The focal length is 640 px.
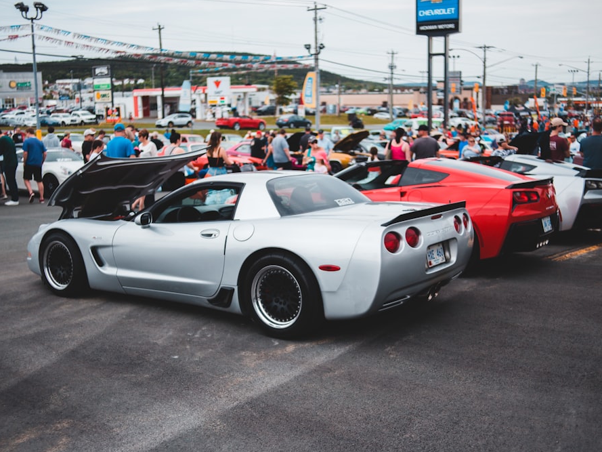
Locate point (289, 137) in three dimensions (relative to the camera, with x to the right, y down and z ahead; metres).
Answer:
(-0.40, -3.06, 22.10)

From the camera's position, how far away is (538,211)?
7.13 m

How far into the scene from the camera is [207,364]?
4.57 meters

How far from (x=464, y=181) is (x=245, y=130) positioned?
2109 inches

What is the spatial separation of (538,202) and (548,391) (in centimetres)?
365

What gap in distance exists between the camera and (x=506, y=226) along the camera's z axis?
691 cm

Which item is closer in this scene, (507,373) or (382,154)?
(507,373)

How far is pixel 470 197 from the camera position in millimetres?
7166

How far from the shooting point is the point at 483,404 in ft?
12.3

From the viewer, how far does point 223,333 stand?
5276 millimetres

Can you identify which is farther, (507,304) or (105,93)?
(105,93)

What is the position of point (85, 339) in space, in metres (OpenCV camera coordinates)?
(-1.75, 0.92, 5.18)

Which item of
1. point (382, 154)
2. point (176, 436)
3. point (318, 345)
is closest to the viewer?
point (176, 436)

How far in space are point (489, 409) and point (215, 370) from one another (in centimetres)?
185

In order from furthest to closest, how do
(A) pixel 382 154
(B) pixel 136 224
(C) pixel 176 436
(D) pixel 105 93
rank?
(D) pixel 105 93 → (A) pixel 382 154 → (B) pixel 136 224 → (C) pixel 176 436

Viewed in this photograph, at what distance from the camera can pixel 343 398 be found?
12.8 ft

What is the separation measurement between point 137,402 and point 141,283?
6.80 ft

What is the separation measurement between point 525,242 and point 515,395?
347 centimetres

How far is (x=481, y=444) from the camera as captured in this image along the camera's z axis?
3258mm

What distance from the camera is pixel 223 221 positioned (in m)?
5.47

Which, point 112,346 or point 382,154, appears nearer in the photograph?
point 112,346

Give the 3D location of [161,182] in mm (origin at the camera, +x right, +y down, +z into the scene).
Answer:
(-1549, -481, 7096)

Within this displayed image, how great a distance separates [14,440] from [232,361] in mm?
1573
